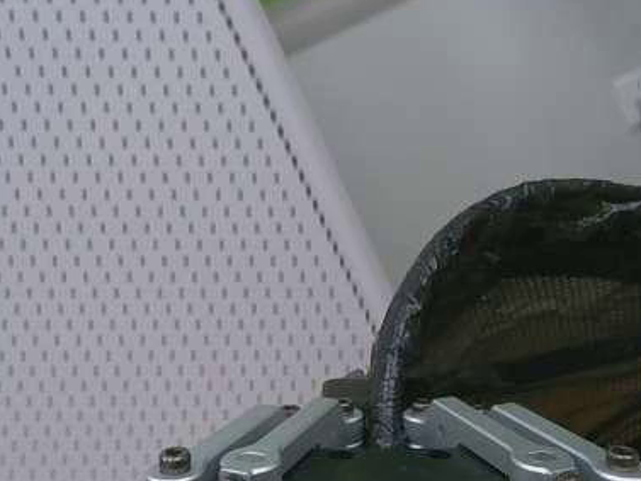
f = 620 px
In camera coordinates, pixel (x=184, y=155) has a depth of 480 mm.
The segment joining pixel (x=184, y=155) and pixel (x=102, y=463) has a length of 268 mm.
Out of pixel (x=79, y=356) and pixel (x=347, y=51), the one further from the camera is pixel (x=347, y=51).
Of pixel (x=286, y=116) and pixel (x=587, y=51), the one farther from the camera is pixel (x=587, y=51).
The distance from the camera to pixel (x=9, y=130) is 469 mm.
